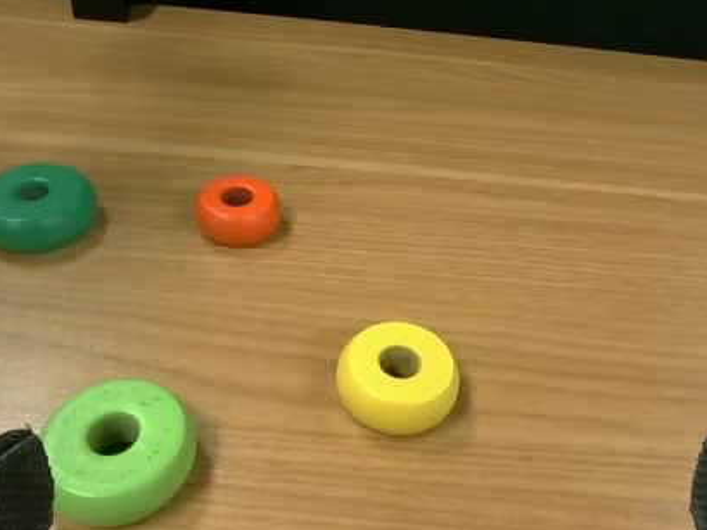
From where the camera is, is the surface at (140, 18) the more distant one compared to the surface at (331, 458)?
yes
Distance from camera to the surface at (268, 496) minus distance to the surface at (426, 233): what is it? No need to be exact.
-121mm
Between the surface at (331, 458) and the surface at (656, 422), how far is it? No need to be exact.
137mm
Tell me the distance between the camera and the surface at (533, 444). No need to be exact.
270mm
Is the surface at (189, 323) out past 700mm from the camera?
no
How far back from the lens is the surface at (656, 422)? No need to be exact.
282mm
